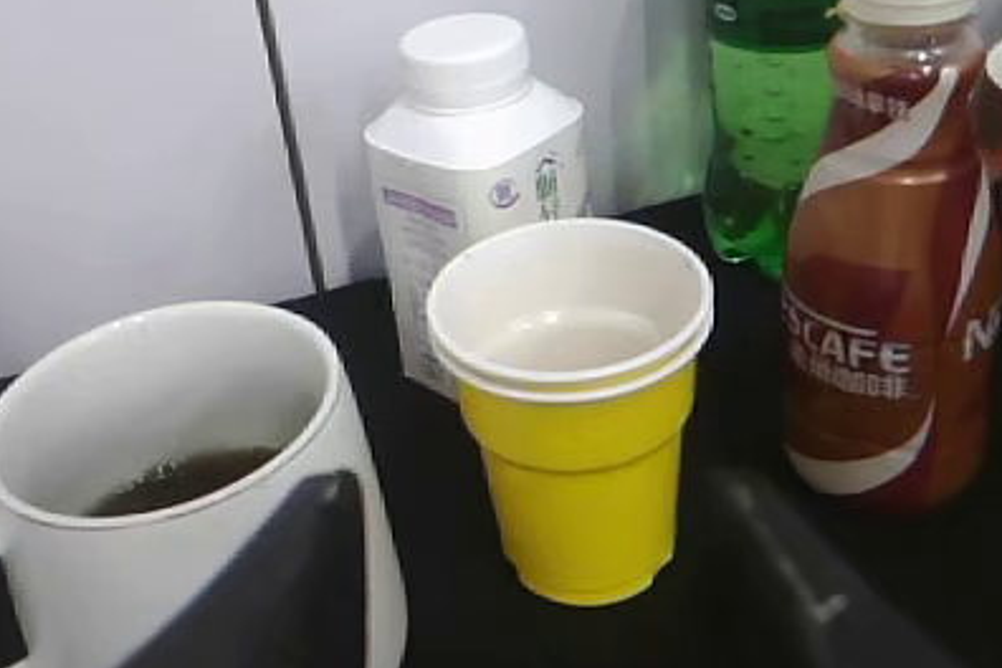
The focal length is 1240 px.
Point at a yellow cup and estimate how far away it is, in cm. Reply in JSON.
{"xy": [565, 322], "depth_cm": 33.9}
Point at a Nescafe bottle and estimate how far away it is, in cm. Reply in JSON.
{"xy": [891, 282], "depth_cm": 30.7}
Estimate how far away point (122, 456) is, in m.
0.294
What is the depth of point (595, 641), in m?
0.310
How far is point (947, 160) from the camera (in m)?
0.300
